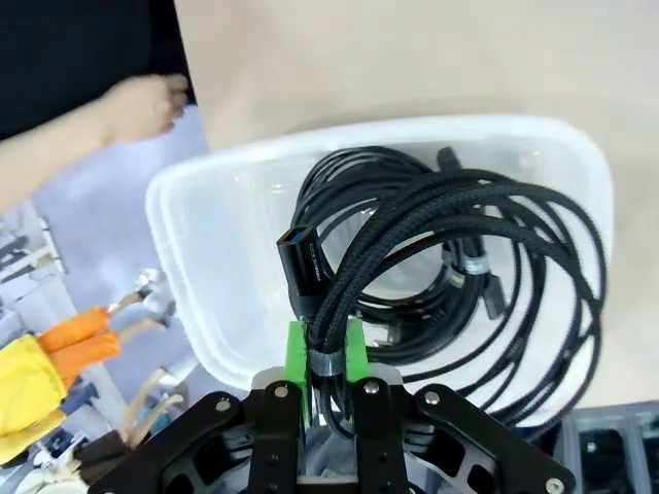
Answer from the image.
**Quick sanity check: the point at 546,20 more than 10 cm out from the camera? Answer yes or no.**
yes

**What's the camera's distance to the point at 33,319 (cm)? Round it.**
261 cm

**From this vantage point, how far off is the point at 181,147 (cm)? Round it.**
151 cm

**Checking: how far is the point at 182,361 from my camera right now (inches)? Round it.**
85 in

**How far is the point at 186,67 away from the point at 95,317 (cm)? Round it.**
175 cm

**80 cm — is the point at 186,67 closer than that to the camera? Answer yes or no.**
yes

